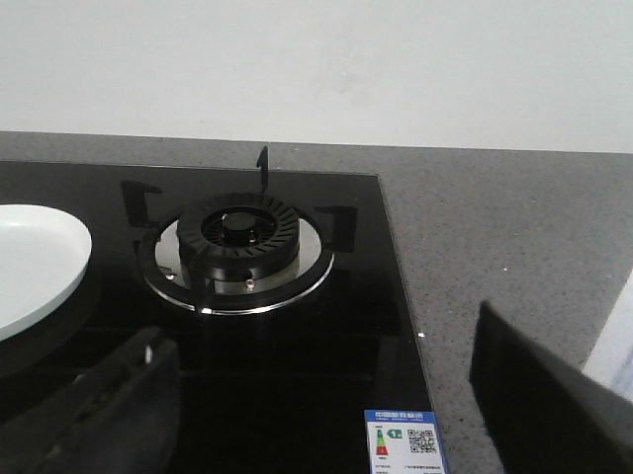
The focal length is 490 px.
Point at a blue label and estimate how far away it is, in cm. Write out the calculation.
Position in the image: (405, 438)
Edge pixels: (367, 441), (440, 441)
Apparent size = 440 - 367 = 73 px
Physical size ≈ 4.5 cm
Distance = focal length · physical size / apparent size = 490 · 4.5 / 73 = 30.2 cm
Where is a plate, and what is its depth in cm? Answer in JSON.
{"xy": [35, 263], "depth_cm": 41.6}
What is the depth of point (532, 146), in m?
0.704
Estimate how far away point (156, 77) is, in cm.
64.7
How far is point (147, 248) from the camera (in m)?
0.438
